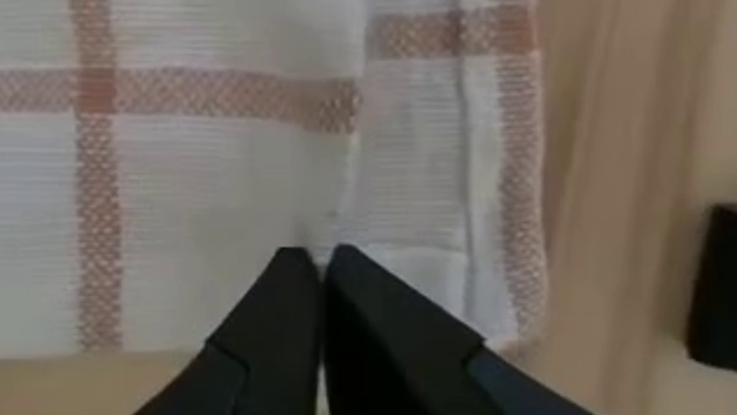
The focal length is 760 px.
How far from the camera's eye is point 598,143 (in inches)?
5.00

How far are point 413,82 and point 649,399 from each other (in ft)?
0.225

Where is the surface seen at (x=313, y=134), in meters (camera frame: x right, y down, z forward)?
(-0.009, -0.012, 0.121)

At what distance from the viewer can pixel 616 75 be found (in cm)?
12.4

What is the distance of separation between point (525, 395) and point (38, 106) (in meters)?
0.087

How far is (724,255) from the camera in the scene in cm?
13.2

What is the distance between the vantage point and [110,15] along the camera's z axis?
0.111m

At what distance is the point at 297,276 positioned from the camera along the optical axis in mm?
93

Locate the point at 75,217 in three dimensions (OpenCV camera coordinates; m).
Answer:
(-0.049, 0.002, 0.120)

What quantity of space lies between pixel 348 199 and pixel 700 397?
69 millimetres

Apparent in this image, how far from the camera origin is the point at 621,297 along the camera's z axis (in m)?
0.135

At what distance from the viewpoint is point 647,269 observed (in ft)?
0.440

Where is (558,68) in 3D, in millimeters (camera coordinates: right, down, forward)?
(29, -22, 123)

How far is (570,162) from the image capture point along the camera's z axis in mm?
127

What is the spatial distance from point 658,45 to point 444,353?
0.238ft

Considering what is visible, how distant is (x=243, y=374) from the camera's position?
2.66 inches
